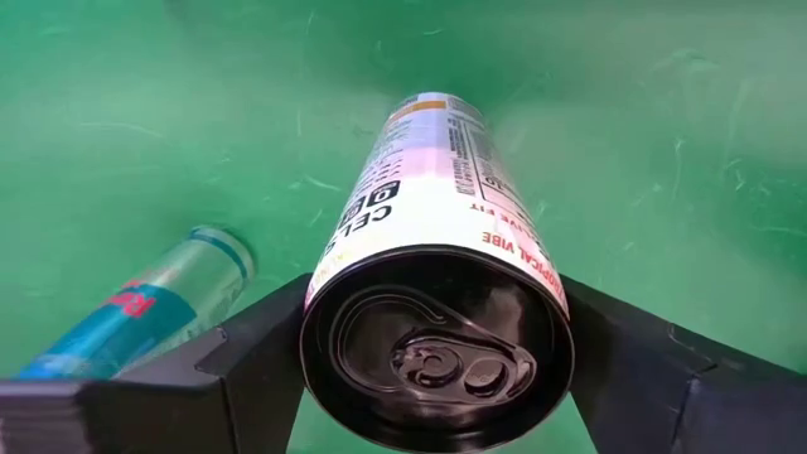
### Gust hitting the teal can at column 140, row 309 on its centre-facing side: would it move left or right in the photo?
Left

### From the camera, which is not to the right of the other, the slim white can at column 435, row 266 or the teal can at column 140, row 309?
The teal can

